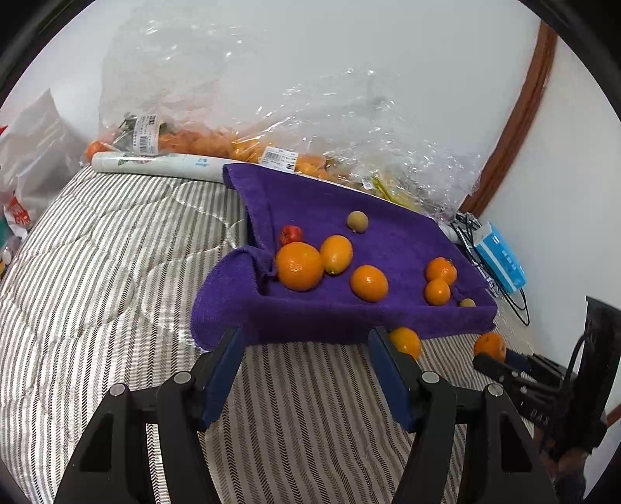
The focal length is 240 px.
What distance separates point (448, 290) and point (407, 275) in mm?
58

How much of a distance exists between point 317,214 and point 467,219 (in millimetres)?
386

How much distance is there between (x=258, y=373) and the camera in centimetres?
14.5

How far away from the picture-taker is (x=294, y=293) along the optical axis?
0.195 m

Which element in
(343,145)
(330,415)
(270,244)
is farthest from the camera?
(343,145)

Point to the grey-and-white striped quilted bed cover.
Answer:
[97, 271]

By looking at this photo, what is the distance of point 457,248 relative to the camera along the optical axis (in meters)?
0.338

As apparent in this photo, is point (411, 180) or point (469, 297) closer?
point (469, 297)

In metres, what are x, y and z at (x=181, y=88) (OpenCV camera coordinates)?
(-0.161, -0.232, 0.209)

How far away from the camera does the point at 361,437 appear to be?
131 millimetres

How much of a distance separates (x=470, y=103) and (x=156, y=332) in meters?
0.759

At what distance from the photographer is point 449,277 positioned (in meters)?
0.267

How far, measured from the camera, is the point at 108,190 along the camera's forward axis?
0.676 ft

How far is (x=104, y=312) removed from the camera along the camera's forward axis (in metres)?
0.125

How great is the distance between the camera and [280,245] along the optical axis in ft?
0.771

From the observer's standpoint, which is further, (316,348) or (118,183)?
(118,183)

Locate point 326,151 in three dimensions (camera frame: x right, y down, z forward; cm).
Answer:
(3.6, -20.8, 38.2)

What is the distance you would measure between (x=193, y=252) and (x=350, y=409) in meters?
0.182
